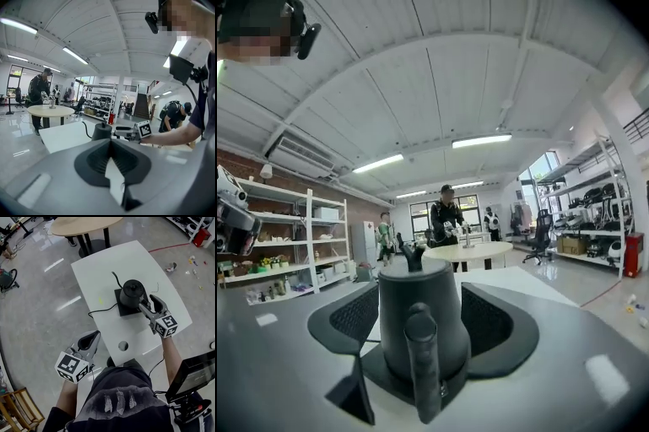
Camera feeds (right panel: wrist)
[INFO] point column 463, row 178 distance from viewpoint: 14 feet.
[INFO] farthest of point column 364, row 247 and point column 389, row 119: Point column 364, row 247.
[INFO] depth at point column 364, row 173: 10 feet.
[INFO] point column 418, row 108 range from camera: 5 feet.
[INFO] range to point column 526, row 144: 9 feet.
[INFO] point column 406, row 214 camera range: 17 feet.
